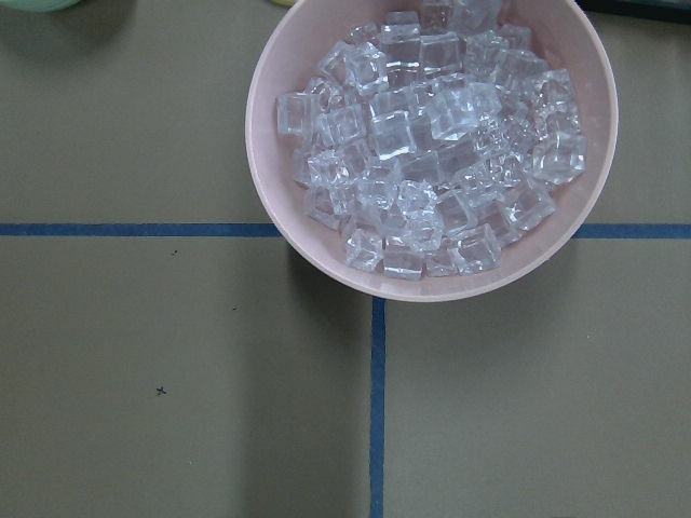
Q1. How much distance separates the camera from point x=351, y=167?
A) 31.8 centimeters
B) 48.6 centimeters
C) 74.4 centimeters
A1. A)

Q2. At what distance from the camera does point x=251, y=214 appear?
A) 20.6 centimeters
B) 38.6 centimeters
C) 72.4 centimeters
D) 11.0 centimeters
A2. B)

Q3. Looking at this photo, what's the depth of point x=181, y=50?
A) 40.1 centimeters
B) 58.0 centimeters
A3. A)

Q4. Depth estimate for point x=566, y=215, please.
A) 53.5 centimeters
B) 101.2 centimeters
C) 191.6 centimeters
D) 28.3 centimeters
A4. D)

